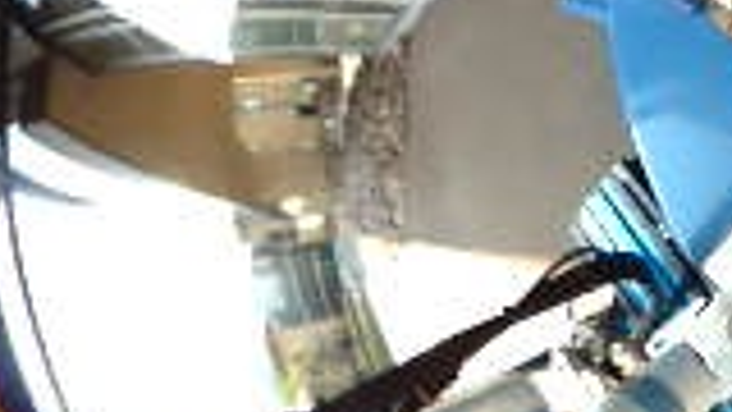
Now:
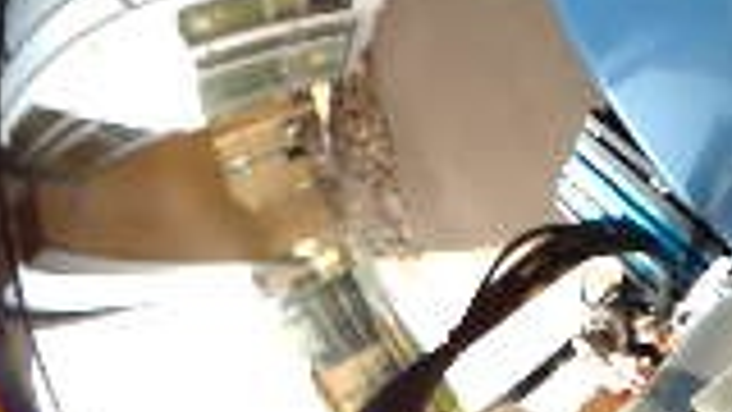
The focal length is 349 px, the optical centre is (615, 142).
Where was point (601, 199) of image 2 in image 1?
[612, 232]
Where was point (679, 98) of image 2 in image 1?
[697, 172]
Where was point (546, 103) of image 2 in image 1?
[571, 136]
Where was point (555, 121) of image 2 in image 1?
[577, 155]
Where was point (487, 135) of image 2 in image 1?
[504, 147]
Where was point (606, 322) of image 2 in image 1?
[586, 340]
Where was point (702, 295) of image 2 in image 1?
[679, 329]
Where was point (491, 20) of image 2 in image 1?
[535, 43]
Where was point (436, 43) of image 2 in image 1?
[477, 49]
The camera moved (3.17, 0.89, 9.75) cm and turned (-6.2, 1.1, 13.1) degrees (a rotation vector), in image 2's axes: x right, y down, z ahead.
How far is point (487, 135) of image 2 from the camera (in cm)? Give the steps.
In image 1: (504, 147)
Lens distortion: small
Without the rotation = (504, 147) rotated by (6.2, -1.1, -13.1) degrees = (496, 135)
Disparity in x = 496 − 487 = 9 px, too small to triangulate
Estimated depth ≈ 207.9 cm
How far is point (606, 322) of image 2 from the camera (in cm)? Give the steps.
In image 1: (586, 340)
Lens distortion: too large to triangulate
Estimated depth ≈ 61.5 cm
